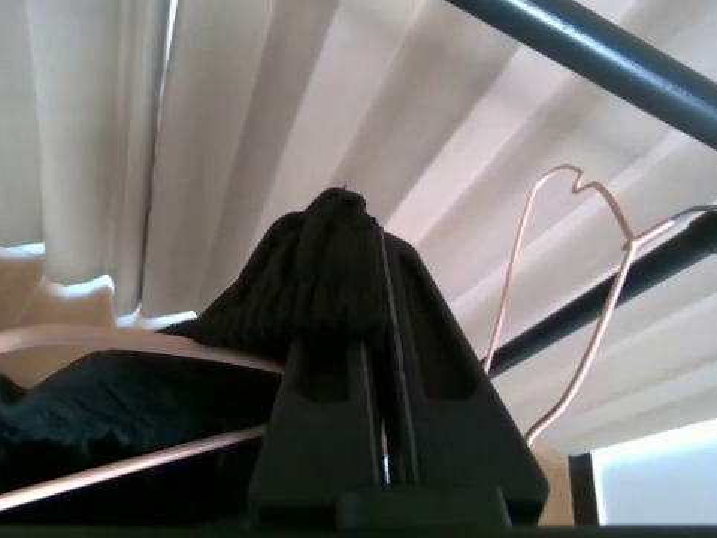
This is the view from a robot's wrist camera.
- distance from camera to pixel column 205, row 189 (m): 0.85
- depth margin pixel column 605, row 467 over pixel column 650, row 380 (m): 0.38
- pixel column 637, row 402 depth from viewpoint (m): 1.22
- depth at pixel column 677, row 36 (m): 0.49
